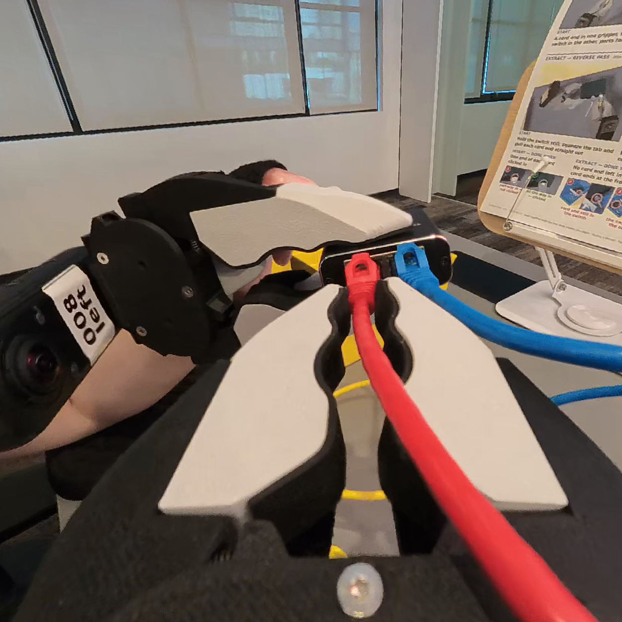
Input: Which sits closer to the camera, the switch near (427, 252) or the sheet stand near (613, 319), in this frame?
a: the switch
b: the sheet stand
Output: a
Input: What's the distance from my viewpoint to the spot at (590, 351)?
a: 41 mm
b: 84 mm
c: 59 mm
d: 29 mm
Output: b
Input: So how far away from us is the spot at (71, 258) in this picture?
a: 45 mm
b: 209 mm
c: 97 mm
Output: b
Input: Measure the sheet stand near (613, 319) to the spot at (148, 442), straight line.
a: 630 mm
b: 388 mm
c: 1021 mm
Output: a
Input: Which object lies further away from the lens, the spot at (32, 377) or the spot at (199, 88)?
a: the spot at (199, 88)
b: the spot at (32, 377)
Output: a
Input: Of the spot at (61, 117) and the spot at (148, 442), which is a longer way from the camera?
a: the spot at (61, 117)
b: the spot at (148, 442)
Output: a
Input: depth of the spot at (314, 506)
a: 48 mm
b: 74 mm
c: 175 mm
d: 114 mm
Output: b
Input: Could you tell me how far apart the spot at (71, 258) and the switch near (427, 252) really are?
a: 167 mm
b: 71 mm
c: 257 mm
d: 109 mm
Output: a
